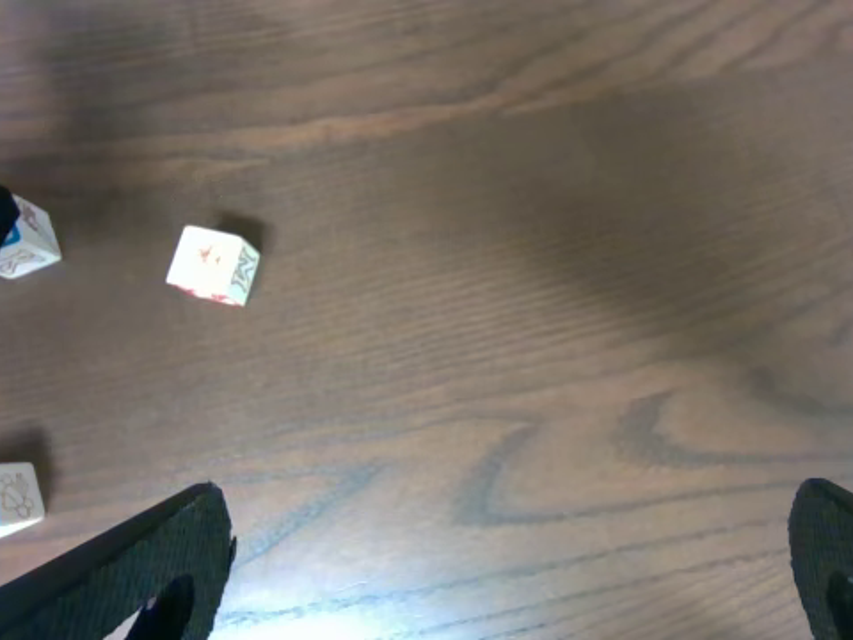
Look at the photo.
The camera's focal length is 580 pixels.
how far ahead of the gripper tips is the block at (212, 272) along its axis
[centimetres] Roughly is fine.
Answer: 19 cm
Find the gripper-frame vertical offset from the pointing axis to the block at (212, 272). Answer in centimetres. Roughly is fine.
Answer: 3 cm down
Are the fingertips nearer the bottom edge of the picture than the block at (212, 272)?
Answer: yes
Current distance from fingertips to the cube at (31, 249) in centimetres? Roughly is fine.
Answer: 31 cm
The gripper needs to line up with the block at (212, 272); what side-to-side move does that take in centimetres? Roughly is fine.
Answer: 14 cm to the left
